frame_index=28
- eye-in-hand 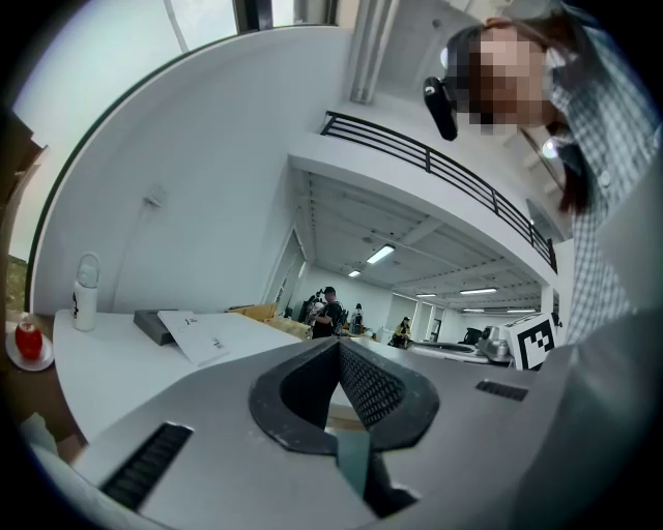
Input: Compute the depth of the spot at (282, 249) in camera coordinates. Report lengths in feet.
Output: 8.0
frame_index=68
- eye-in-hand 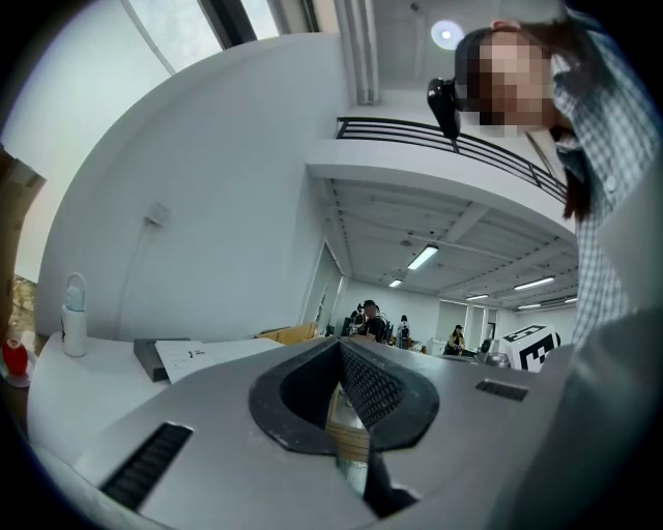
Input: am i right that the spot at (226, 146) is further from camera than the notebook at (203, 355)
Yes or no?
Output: Yes.
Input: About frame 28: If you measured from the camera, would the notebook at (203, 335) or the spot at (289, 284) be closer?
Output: notebook at (203, 335)
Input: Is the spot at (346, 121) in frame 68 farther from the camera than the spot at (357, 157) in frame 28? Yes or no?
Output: Yes.
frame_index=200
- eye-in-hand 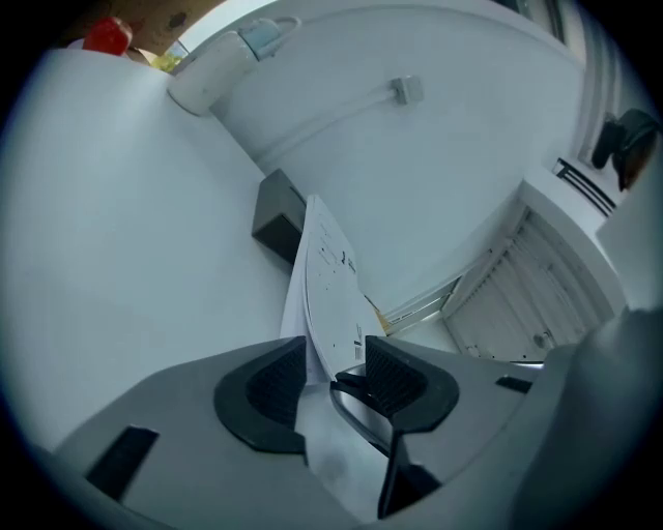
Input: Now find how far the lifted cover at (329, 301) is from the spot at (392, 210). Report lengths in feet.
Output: 2.0
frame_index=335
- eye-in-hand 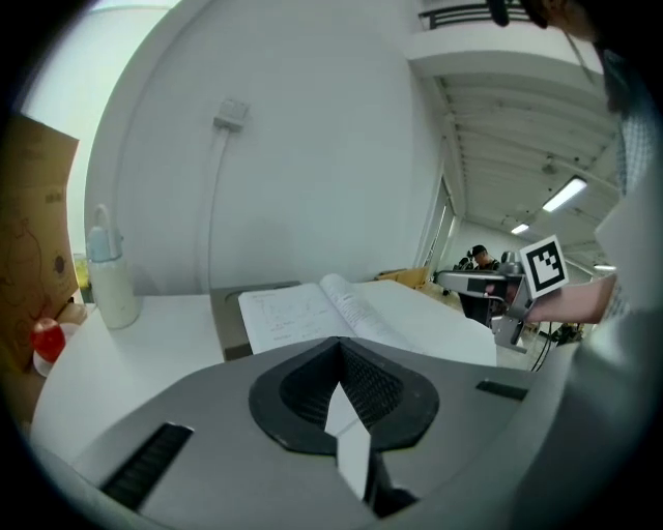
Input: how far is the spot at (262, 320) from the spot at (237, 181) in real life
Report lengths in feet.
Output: 1.3
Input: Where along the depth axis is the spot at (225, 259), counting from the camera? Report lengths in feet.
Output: 1.4
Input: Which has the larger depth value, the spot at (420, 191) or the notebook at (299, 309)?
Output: spot at (420, 191)
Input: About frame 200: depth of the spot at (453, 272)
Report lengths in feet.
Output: 5.3
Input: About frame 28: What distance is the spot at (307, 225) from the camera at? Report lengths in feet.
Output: 10.9
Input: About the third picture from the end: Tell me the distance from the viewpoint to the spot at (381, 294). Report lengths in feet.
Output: 18.0
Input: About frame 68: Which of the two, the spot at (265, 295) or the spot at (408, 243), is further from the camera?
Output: spot at (408, 243)
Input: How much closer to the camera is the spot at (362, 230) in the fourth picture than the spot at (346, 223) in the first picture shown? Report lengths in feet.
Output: 7.2
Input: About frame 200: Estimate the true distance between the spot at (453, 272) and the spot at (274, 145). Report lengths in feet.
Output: 6.9
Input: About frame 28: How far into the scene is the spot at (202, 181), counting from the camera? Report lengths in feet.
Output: 2.1
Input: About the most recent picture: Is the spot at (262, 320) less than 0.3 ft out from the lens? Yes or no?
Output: No.
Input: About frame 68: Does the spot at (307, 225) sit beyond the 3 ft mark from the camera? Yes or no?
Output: Yes.
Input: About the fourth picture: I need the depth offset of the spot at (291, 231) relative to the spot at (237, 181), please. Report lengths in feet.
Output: 0.6
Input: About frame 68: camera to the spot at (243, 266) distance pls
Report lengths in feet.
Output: 3.2
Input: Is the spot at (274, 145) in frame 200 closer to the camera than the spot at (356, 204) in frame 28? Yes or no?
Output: Yes.
